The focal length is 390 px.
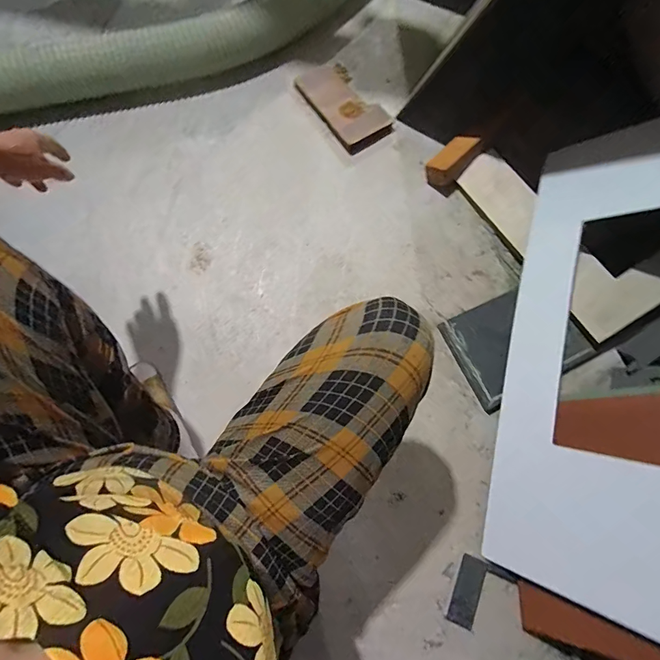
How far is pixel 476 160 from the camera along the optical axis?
823 mm

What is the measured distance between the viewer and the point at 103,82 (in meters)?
0.810

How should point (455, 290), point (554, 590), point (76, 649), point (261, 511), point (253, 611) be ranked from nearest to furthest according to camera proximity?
point (76, 649) → point (253, 611) → point (261, 511) → point (554, 590) → point (455, 290)

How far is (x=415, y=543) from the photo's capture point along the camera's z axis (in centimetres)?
67.7

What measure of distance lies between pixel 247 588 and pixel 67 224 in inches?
29.99

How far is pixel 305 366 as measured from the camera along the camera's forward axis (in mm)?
401

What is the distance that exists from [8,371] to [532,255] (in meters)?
0.812

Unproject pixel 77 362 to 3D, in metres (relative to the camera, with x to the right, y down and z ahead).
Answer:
(-0.273, 0.035, 0.427)

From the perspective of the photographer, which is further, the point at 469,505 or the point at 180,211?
the point at 180,211

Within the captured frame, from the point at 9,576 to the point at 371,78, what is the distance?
1.022 m

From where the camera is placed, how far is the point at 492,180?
81.1 centimetres

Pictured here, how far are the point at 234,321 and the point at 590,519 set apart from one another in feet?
2.290

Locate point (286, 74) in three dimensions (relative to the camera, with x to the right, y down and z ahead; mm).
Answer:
(-97, -573, 883)

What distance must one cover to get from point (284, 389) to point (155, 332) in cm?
43.7

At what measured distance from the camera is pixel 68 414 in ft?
1.357

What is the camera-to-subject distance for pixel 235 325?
759 millimetres

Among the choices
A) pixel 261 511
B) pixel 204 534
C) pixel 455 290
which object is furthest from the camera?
pixel 455 290

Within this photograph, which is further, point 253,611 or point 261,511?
point 261,511

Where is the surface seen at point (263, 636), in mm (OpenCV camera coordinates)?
(-43, 197, 253)

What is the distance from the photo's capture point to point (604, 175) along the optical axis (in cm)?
71.5

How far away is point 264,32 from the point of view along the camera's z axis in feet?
2.801

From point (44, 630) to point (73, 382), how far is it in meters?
0.270

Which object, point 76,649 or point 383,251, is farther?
point 383,251
